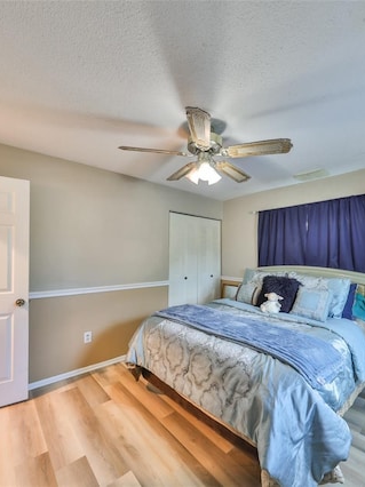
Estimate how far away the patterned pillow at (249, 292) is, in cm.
314.0
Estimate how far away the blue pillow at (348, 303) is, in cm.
254.2
